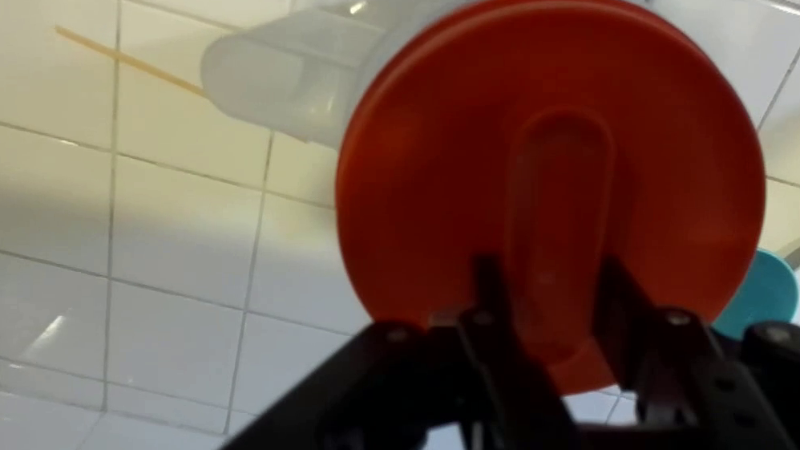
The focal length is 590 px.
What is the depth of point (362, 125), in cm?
14.9
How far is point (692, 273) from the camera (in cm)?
16.6
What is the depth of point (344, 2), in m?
0.38
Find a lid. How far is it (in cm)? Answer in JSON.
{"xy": [552, 149], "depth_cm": 14.1}
